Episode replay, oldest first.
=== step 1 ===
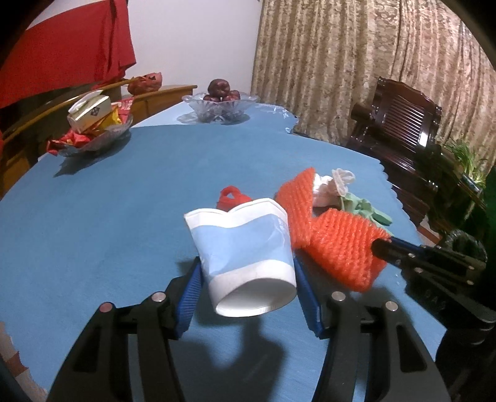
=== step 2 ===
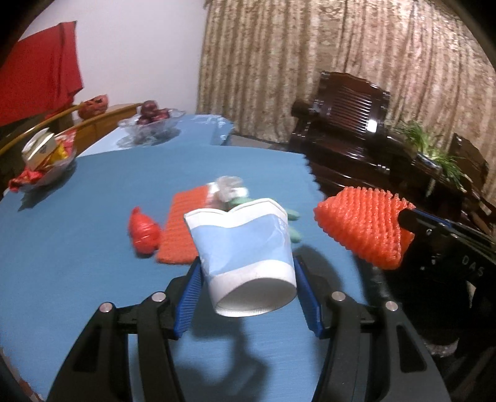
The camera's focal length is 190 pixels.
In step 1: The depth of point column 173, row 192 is 0.292 m.
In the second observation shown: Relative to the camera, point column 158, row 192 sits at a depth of 0.361 m.
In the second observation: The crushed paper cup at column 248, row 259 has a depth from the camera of 0.099 m.
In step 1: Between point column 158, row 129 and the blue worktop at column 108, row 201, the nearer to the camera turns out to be the blue worktop at column 108, row 201.
